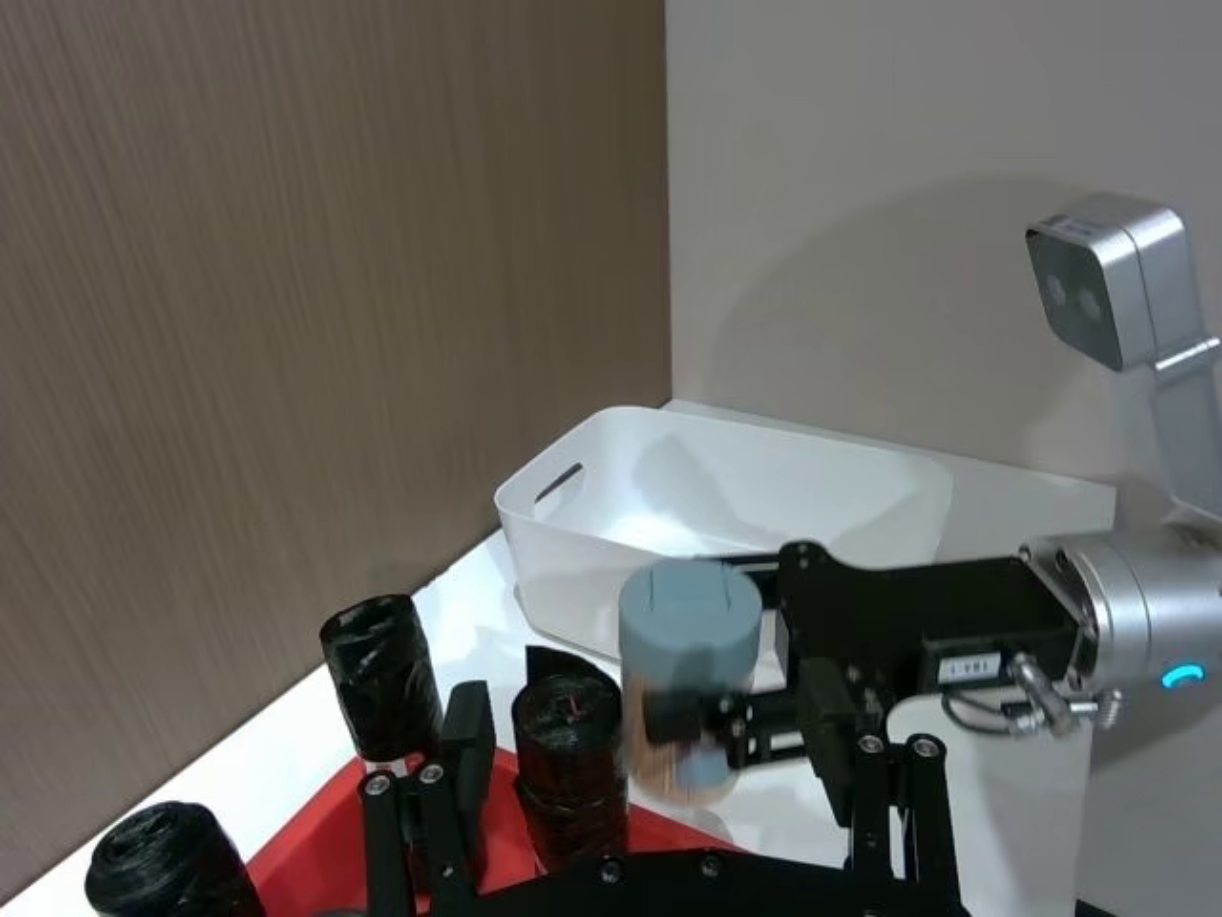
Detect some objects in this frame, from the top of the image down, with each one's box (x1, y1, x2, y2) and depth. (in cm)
white plastic bin: [495, 407, 953, 657]; 69.9 cm
black wrapped cylinder: [319, 594, 441, 762]; 34.8 cm
black wrapped cylinder: [512, 648, 628, 871]; 29.5 cm
red mat: [248, 749, 727, 917]; 37.3 cm
black wrapped cylinder: [84, 802, 265, 917]; 26.4 cm

